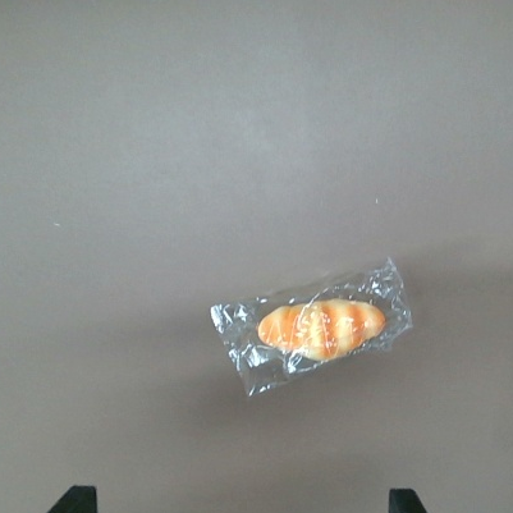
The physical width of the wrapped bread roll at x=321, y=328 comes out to 7.0 cm.
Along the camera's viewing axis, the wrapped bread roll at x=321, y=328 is 55.4 cm out.
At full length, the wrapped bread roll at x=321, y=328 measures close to 14.2 cm.
